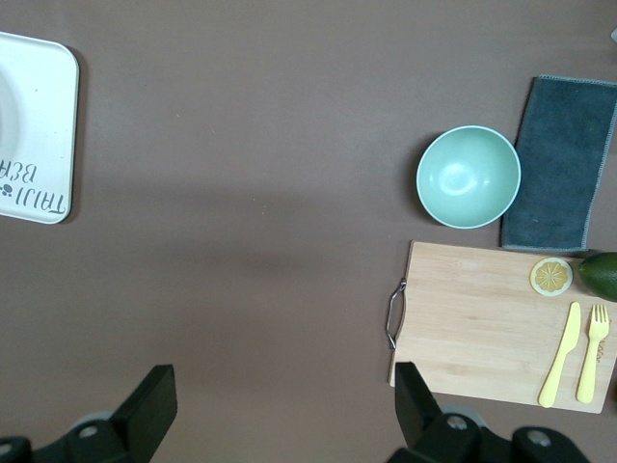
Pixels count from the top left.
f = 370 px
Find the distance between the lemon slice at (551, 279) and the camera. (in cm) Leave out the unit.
53.8

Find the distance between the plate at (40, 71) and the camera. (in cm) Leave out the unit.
54.2

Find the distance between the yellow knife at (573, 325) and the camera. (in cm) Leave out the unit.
54.9

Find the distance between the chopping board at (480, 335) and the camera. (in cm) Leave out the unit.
56.2

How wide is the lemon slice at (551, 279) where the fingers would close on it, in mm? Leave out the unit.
60

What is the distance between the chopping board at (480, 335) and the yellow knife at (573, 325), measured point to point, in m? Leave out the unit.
0.135

